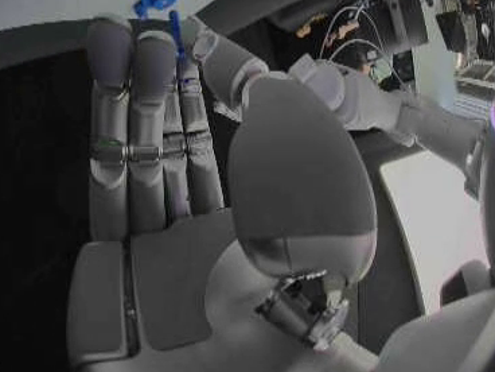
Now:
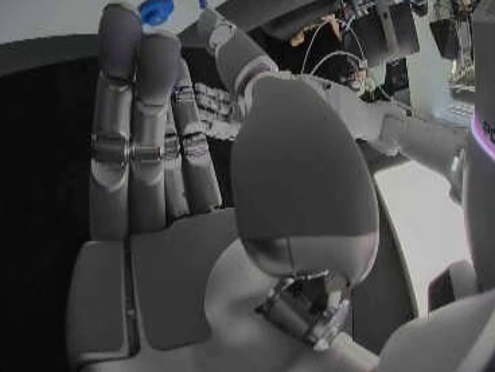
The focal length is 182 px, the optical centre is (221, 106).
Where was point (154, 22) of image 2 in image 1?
[159, 5]
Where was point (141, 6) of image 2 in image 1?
out of view
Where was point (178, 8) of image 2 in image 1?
out of view
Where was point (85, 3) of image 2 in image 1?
out of view
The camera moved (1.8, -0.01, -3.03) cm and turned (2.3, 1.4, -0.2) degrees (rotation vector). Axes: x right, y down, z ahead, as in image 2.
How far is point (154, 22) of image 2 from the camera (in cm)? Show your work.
Same point in image 1: (159, 5)
Lens distortion: too large to triangulate
Depth by eye ~ 26.1 cm
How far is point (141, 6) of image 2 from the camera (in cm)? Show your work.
Same point in image 1: out of view, so can't triangulate
Depth by eye ~ 23.7 cm
